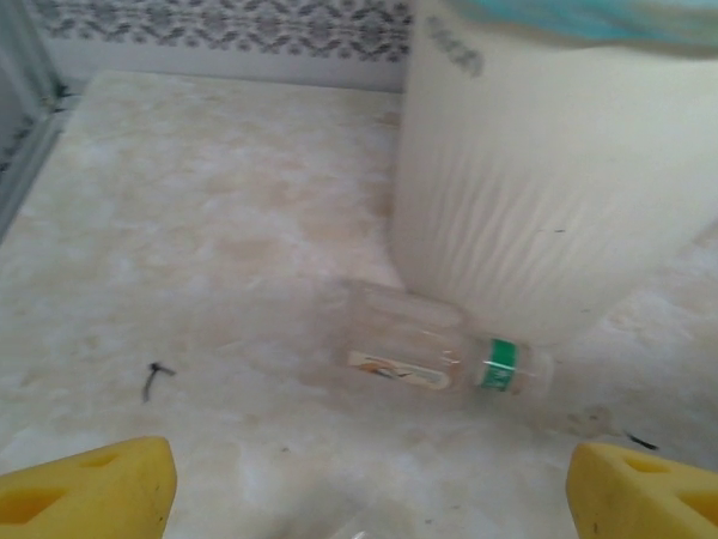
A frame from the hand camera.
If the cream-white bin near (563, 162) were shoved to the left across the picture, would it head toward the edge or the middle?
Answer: The middle
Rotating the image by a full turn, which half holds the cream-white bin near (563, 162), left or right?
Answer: Right
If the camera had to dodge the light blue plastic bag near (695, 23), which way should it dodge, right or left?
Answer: Left
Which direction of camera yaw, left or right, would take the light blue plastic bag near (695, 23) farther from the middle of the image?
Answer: Left
